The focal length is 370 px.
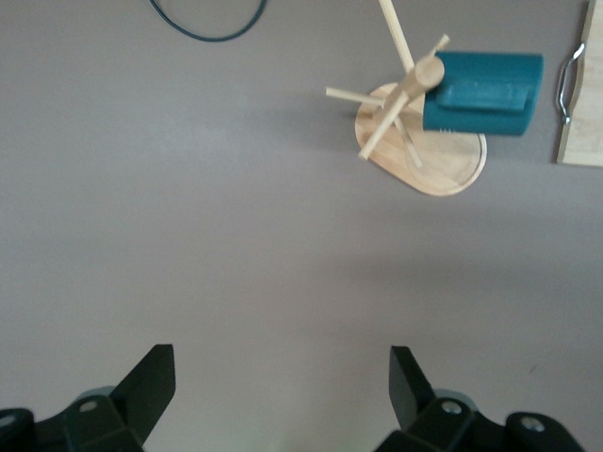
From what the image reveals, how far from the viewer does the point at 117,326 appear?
2.210 feet

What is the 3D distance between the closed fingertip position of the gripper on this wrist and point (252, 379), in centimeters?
56.5

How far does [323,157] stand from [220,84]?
0.205 m

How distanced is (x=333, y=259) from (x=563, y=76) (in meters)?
0.460

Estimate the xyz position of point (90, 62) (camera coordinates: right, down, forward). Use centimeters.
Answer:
(-35.2, -27.6, 59.6)

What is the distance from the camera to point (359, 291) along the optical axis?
2.092ft

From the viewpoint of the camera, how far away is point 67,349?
0.687 m

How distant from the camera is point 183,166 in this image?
0.617 metres

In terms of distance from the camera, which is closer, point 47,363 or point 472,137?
point 472,137

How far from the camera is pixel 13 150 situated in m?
0.627

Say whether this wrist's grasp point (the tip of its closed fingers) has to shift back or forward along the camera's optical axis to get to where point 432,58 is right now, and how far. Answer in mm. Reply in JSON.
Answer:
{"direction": "forward", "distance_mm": 136}

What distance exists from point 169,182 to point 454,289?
52.4 centimetres

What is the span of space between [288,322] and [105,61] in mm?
538

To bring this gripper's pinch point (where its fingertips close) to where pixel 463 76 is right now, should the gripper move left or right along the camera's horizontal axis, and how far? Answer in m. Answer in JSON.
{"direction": "right", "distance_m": 0.156}

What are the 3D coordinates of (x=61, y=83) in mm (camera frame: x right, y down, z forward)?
(-405, -245, 604)

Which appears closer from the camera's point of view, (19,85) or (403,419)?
(403,419)

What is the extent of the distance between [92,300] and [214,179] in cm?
32.5

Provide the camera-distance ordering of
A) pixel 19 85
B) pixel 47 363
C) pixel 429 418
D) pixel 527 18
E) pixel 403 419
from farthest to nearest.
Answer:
1. pixel 47 363
2. pixel 19 85
3. pixel 527 18
4. pixel 403 419
5. pixel 429 418

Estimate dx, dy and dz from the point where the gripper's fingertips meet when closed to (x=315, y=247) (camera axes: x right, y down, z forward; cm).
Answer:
(2.9, -3.3, 46.5)

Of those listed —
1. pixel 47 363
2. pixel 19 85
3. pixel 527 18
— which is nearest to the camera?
pixel 527 18

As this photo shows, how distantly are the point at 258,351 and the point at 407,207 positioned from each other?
0.370m

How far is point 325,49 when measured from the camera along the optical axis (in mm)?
575

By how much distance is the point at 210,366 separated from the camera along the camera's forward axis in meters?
0.678

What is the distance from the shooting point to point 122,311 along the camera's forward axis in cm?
66.8

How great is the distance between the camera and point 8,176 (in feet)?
2.083

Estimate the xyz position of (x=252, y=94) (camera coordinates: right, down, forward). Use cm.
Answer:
(-8.5, -22.0, 59.2)

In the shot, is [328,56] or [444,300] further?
[444,300]
